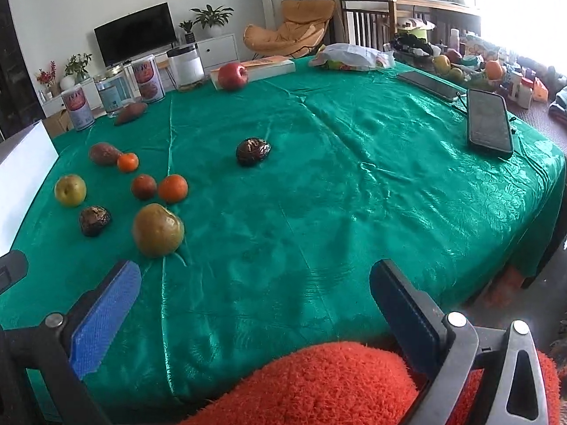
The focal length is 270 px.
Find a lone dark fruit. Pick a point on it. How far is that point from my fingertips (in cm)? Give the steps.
Where the fingertips would meet: pixel (255, 257), depth ≈ 12.9 cm
Lone dark fruit: pixel (253, 151), depth ≈ 33.0 cm
Ahead = object depth - fingertip depth = 33.0 - 12.9 = 20.1 cm
Right of the fingertips ≈ -0.2 cm
Down from the fingertips ≈ -7.4 cm
Straight-line distance = √(ahead² + right² + down²) = √(20.1² + (-0.2)² + (-7.4)²) = 21.4 cm
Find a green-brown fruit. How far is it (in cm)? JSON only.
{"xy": [157, 229], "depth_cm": 22.2}
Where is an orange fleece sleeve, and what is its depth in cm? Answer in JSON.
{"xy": [293, 395], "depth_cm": 10.0}
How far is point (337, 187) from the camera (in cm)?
27.8
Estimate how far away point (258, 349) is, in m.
0.161
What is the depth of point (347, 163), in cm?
30.9
